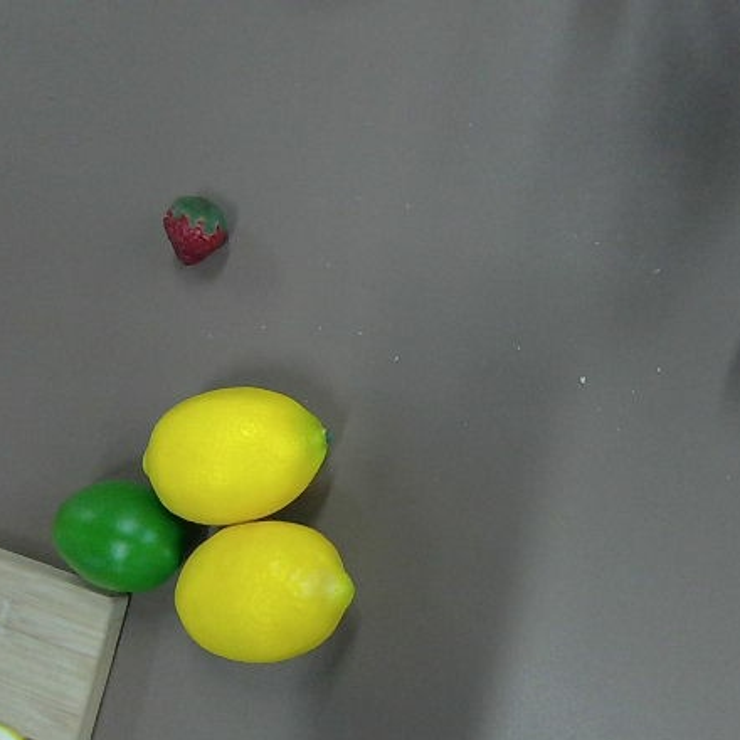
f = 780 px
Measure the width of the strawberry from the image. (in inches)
The physical width of the strawberry comes out to 1.2 inches.
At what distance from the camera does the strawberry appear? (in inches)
Seen from the camera, the strawberry lies at a depth of 16.1 inches.
